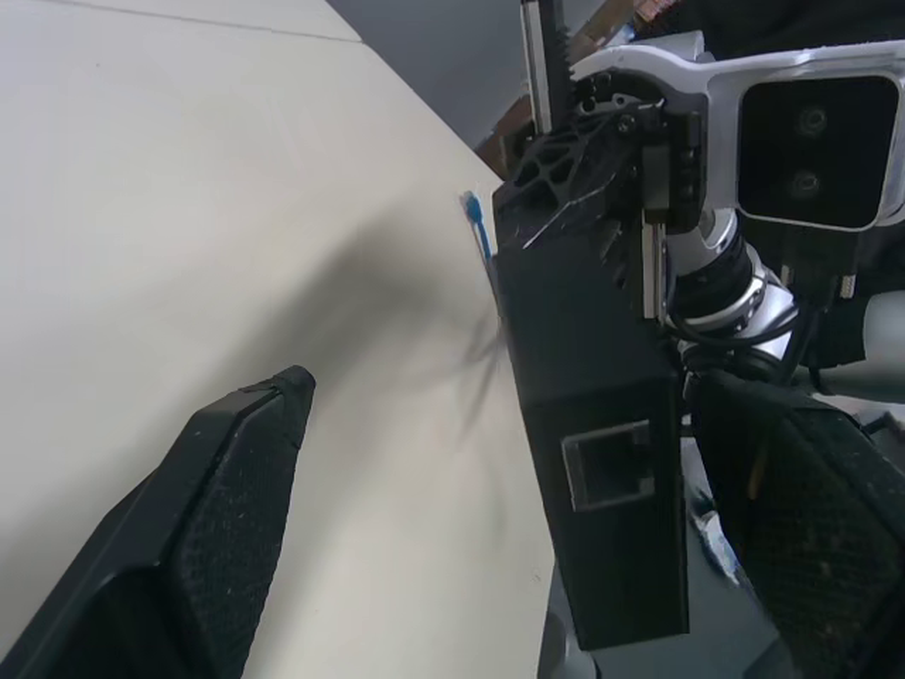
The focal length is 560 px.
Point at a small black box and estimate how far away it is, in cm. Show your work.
Position in the image: (596, 381)
Edges: (532, 455), (678, 423)
Apparent size = sqrt((678 - 532)^2 + (455 - 423)^2) = 149 px
True size ≈ 2.0 cm
Depth = focal length * true size / apparent size = 560 * 2.0 / 149 = 7.5 cm
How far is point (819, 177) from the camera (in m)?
0.141
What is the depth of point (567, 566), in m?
0.081
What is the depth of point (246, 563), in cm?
7.2
